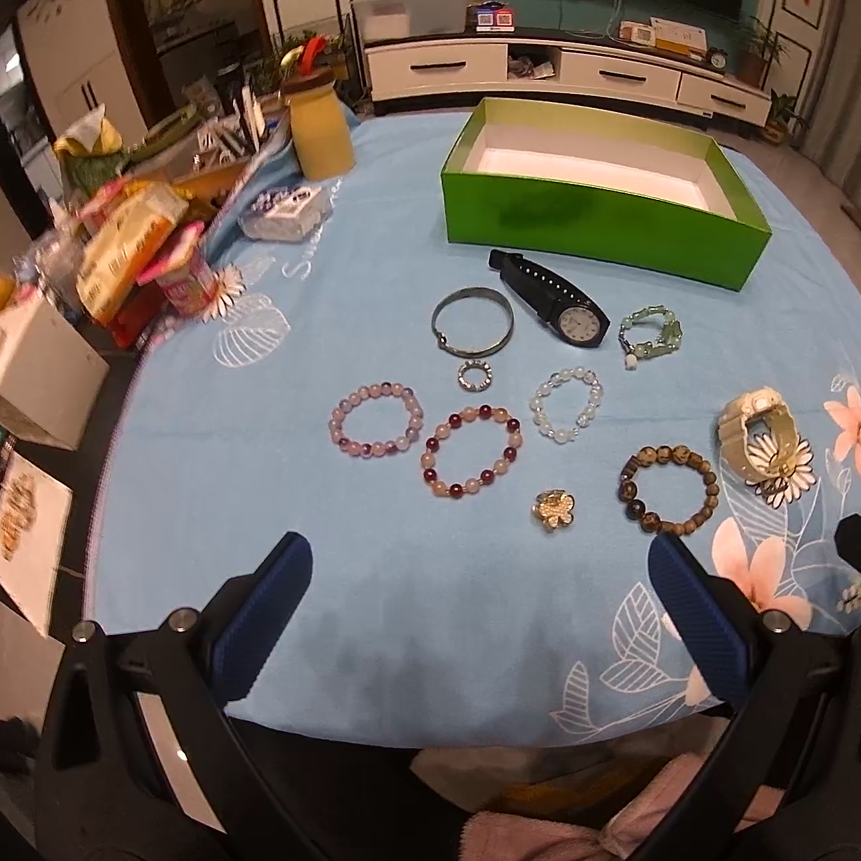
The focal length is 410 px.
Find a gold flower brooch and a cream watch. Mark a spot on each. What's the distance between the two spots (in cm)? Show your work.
Gold flower brooch: pixel (554, 510), depth ≈ 21.4 cm
Cream watch: pixel (762, 434), depth ≈ 24.4 cm
Offset across the image ≈ 16.8 cm
Depth offset = 24.4 − 21.4 = 3.0 cm
Total distance = √(offset across the image² + depth offset²) = √(16.8² + 3.0²) = 17.1 cm
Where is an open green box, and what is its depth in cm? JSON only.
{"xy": [602, 224], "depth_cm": 28.9}
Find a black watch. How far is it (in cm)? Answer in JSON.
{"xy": [556, 298], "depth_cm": 26.6}
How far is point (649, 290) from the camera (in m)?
0.307
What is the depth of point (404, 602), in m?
0.202
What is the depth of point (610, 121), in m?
0.359
